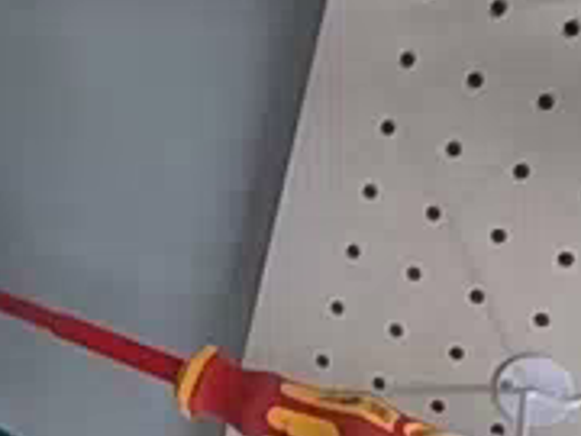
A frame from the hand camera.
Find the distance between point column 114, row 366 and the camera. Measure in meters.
About 0.423 metres from the camera.
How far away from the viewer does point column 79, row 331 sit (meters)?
I'd say 0.267 metres.
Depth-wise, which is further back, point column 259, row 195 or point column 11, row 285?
I think point column 11, row 285.
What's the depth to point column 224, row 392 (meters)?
It's about 0.243 metres away.
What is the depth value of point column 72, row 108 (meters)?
0.384 metres.
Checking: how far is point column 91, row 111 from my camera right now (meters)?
Close to 0.380 metres.
